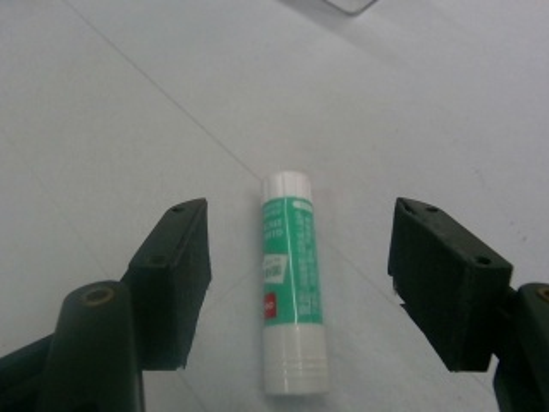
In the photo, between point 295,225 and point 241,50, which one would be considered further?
point 241,50

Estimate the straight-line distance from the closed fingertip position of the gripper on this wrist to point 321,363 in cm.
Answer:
6.5

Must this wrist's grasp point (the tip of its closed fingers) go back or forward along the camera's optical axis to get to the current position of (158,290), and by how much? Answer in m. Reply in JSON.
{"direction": "back", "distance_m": 0.042}

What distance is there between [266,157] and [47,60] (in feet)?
0.584

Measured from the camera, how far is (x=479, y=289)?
0.070 metres

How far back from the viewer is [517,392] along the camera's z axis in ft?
0.209

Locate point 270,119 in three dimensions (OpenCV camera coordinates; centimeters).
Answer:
(-0.3, -5.2, 22.3)

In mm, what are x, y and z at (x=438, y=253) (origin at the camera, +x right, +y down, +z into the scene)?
(35, 10, 79)

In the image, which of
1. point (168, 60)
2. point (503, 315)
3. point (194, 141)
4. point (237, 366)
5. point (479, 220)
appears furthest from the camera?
point (168, 60)

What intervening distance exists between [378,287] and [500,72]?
0.160 meters

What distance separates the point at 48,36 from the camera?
26.8 cm

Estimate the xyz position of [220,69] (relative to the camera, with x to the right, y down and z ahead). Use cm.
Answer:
(-3.6, -9.0, 24.4)

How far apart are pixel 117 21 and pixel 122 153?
0.393ft

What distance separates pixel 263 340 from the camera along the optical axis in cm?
15.3

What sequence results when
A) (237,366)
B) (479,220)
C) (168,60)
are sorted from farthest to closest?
1. (168,60)
2. (479,220)
3. (237,366)

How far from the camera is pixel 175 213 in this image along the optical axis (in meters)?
0.093

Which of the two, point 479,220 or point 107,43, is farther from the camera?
point 107,43

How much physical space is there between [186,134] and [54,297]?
112mm

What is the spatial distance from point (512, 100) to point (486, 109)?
0.056 ft

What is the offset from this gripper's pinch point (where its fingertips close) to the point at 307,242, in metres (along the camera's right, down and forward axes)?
(0.008, 0.010, 0.053)

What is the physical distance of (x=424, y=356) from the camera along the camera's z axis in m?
0.163

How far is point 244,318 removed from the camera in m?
0.174

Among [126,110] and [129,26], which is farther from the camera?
[129,26]

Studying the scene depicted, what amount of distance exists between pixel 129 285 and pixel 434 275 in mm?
63

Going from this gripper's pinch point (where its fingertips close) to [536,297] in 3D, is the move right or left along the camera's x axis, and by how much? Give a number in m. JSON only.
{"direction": "right", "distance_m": 0.039}

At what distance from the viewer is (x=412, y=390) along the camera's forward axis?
15.8 cm

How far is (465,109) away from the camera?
22.0 cm
